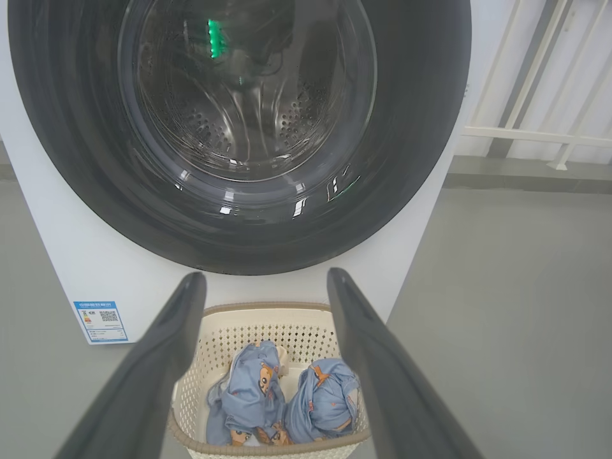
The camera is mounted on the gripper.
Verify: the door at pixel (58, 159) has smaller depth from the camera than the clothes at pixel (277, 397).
yes
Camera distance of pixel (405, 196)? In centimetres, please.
~44.7 centimetres
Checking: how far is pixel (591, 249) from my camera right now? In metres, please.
~1.170 metres
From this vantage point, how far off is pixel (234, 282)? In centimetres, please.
~52.9 centimetres
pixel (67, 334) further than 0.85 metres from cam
no
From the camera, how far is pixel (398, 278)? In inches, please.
~24.0 inches
